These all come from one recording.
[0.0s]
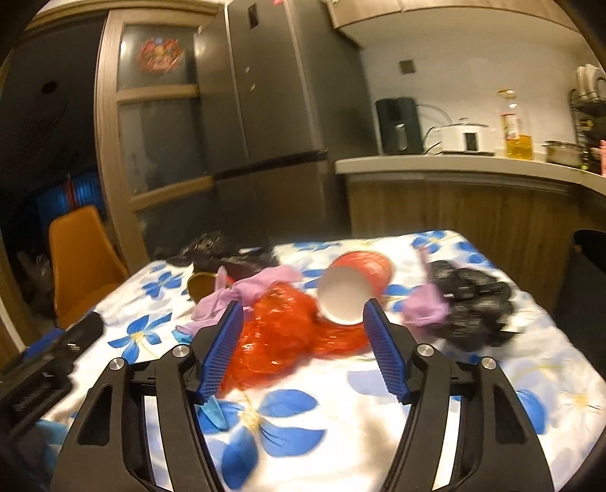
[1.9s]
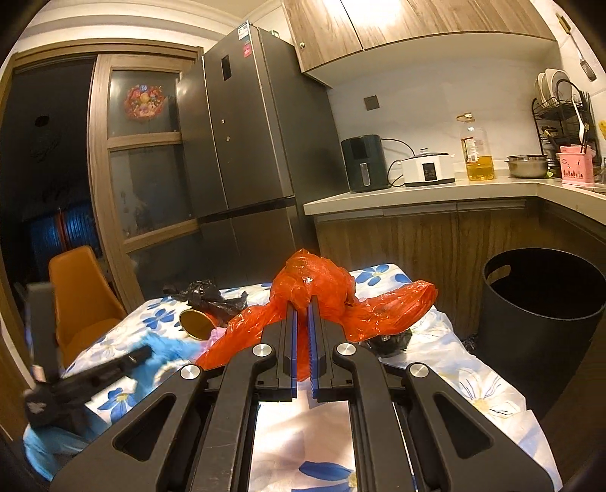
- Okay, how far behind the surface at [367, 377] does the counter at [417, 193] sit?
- 68.4 cm
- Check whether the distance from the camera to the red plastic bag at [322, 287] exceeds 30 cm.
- nope
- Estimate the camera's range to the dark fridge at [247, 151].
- 95.6 cm
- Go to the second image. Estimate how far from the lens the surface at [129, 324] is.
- 44.7 cm
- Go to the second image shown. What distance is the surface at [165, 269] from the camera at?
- 121.9 cm
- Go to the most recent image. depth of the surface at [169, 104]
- 118.7 cm
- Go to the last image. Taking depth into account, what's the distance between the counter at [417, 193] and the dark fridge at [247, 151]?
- 72.3 cm
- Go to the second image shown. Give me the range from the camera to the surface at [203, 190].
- 121.2 cm
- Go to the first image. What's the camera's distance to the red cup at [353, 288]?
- 18.6 cm
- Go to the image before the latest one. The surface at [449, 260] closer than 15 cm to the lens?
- nope
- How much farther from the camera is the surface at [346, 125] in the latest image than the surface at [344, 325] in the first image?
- 115.1 cm
